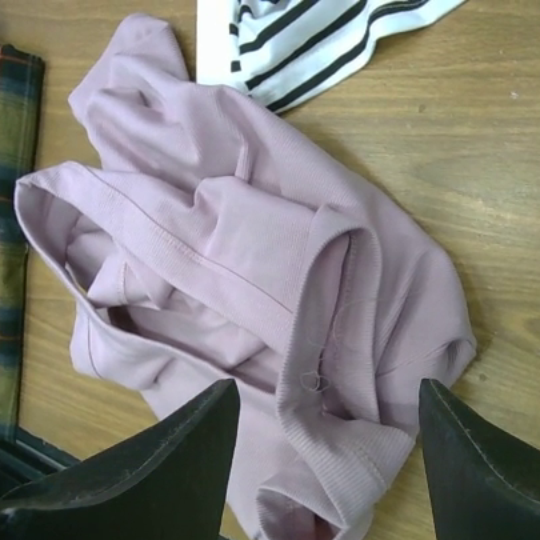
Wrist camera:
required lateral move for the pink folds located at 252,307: left
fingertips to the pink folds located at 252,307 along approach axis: 4.3 inches
